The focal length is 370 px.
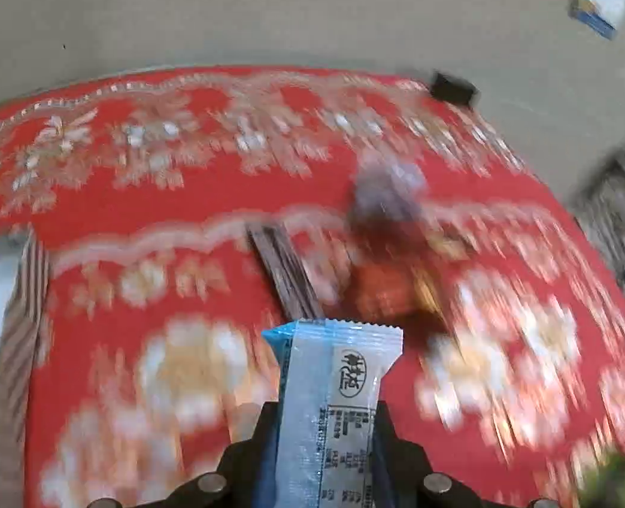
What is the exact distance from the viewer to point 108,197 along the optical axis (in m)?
0.241

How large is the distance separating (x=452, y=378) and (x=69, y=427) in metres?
0.210

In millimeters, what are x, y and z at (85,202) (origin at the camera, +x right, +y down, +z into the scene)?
(-167, -45, 234)

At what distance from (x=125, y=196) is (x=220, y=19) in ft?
1.038

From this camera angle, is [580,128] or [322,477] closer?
[322,477]

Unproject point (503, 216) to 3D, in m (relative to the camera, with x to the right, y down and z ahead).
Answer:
(0.181, -0.042, 0.320)

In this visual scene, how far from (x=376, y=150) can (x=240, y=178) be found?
141 millimetres

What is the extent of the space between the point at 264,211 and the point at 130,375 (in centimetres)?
14.1

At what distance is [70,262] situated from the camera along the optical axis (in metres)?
0.199

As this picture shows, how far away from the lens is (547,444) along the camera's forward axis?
0.173 meters

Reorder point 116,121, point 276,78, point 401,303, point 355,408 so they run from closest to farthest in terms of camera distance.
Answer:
point 355,408 → point 401,303 → point 116,121 → point 276,78

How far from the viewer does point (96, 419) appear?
0.465 ft

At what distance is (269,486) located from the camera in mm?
79

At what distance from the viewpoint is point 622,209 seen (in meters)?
0.828

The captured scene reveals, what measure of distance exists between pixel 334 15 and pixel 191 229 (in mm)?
405

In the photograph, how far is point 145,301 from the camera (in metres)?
0.191

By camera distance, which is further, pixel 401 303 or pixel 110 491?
pixel 401 303

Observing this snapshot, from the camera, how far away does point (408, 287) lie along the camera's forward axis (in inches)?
7.76

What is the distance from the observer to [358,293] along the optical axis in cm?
19.9

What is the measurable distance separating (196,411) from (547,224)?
1.217 ft

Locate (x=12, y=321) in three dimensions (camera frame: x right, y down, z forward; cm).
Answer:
(-14.6, 2.5, 13.3)

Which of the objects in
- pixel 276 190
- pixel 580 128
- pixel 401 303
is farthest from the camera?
pixel 580 128
